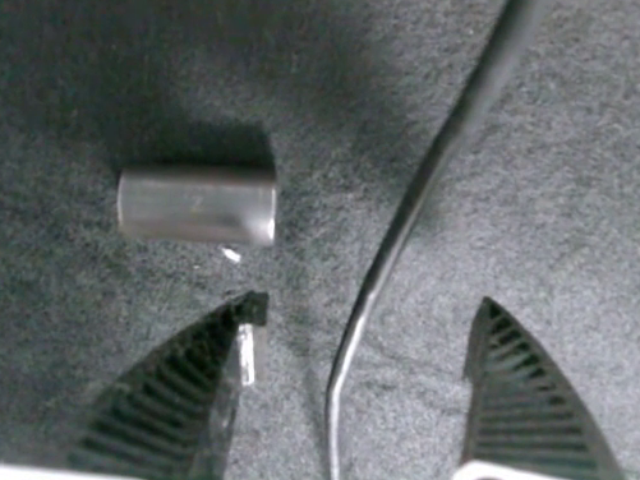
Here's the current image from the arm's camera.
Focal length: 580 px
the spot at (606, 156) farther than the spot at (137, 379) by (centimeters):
6.3
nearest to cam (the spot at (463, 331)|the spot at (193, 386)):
spot at (193, 386)
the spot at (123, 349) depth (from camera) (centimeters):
17.6
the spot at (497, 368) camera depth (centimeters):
10.7
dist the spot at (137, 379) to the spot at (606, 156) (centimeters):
13.4
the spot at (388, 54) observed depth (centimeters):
15.0
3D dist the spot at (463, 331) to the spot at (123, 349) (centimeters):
10.3
